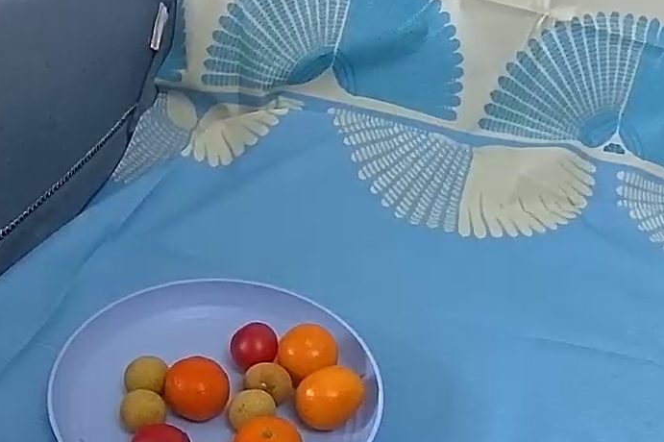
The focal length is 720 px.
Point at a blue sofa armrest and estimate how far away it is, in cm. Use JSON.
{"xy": [1, 110], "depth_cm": 47.8}
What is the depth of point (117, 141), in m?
0.653
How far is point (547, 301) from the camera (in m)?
0.526
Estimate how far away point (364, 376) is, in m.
0.424
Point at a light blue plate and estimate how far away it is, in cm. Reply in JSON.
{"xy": [178, 319], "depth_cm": 46.6}
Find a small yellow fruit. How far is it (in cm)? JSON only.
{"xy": [145, 376], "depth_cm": 40.8}
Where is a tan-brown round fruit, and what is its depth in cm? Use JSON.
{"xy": [274, 380], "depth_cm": 41.2}
